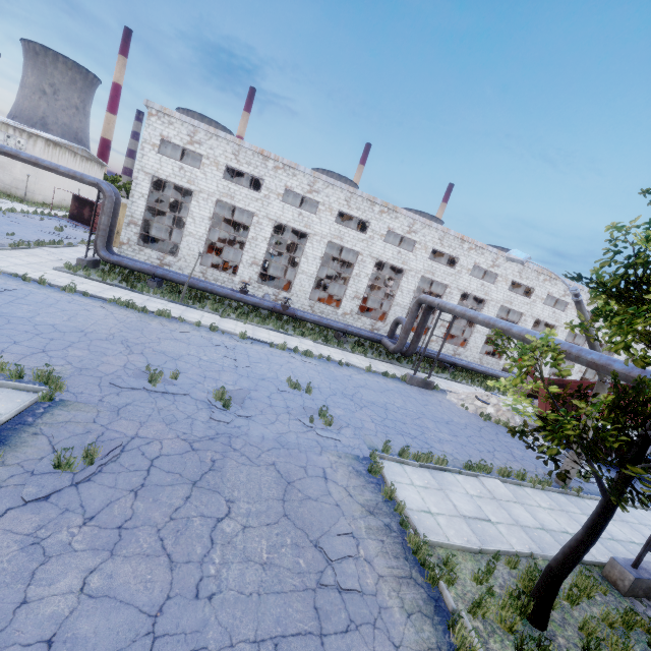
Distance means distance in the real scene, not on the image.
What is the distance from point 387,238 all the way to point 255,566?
43242mm

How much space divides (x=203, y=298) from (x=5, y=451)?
17.5m

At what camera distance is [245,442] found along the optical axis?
874 cm

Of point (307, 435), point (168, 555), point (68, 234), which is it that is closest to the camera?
point (168, 555)

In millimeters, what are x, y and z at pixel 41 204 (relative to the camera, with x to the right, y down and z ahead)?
(-35074, -14870, 40156)

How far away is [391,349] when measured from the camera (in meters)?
23.0

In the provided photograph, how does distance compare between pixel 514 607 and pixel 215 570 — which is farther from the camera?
pixel 514 607

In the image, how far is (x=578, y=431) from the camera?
5.80 metres

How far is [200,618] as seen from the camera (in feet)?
15.0

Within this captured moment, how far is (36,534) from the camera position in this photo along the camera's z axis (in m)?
4.88

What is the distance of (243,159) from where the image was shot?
23922 millimetres

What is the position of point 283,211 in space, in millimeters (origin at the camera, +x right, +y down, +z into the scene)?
(-3289, -8915, 25359)

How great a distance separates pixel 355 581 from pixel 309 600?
992 millimetres

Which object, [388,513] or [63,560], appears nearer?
[63,560]

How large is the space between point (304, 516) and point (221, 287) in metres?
18.4

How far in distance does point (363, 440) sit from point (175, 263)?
20645mm

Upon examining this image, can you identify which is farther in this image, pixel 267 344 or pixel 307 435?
pixel 267 344

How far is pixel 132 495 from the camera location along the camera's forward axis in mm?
6059

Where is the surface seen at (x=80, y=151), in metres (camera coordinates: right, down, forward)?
(-34.57, -24.65, 46.00)

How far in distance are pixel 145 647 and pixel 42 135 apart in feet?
172

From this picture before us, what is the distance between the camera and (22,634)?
382 cm

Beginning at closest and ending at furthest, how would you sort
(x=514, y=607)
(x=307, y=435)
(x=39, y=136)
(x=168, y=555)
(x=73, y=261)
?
(x=168, y=555) → (x=514, y=607) → (x=307, y=435) → (x=73, y=261) → (x=39, y=136)

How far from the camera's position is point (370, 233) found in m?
27.1
